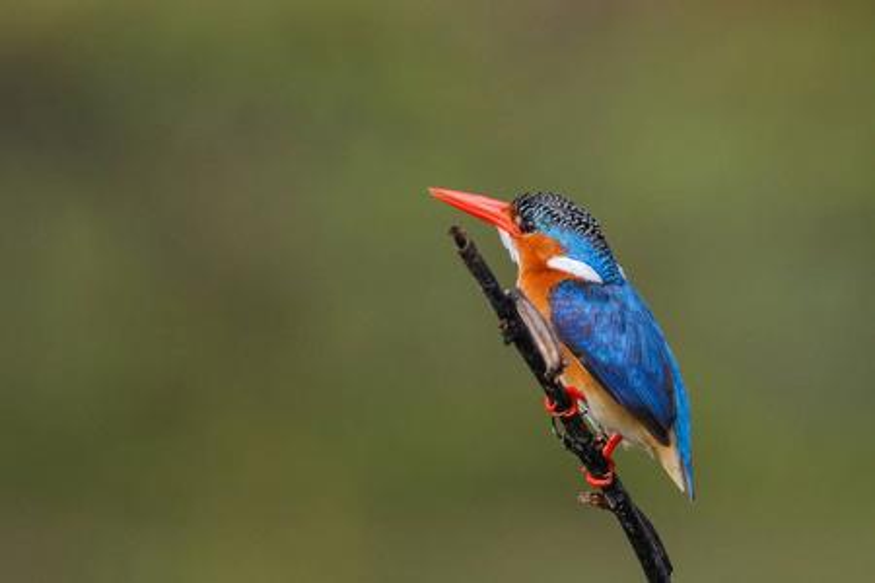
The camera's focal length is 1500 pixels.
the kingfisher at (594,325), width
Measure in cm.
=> 4.0 cm
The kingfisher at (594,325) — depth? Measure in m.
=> 0.425 m
